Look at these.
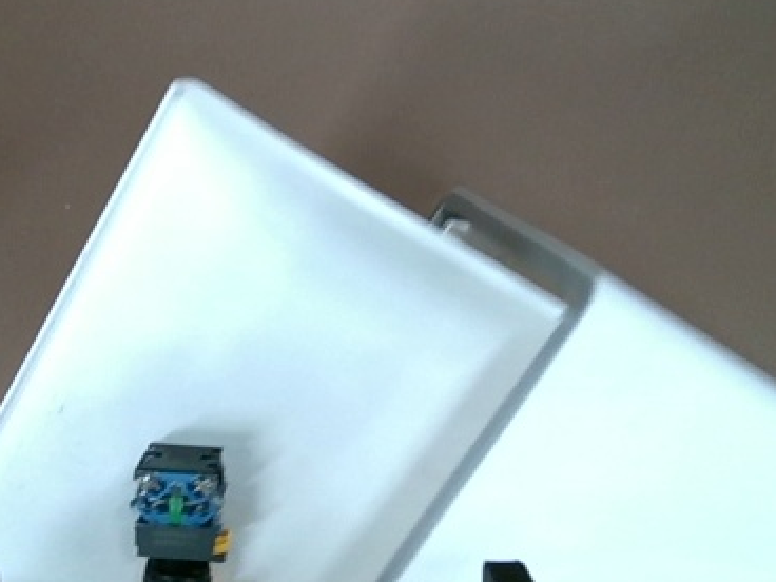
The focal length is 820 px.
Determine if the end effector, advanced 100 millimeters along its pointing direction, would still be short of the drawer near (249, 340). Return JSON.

{"result": true}

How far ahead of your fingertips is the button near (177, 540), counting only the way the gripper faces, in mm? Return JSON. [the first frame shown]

{"result_mm": 164}

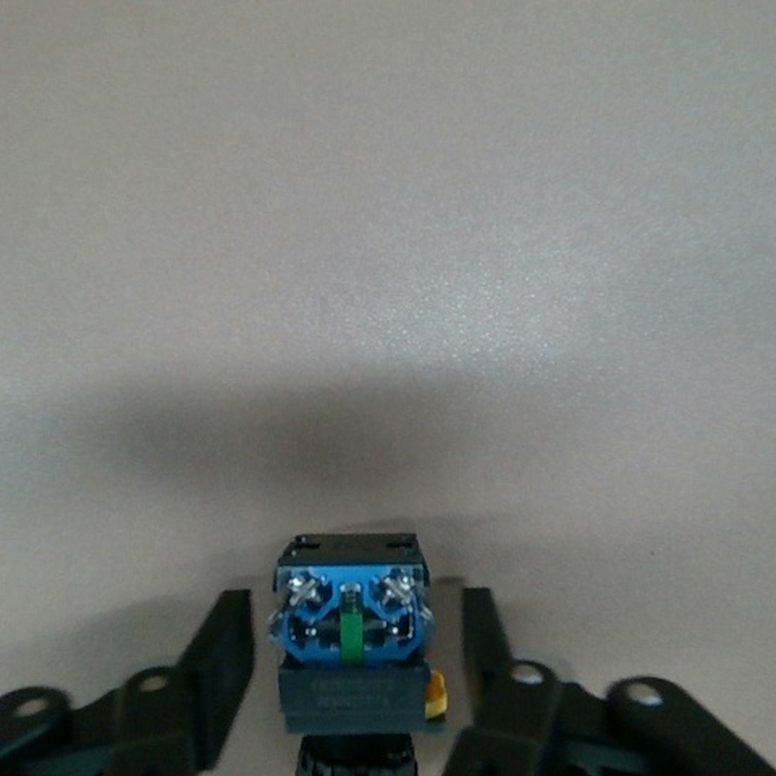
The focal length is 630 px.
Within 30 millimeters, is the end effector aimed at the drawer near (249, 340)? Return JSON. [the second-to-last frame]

{"result": true}

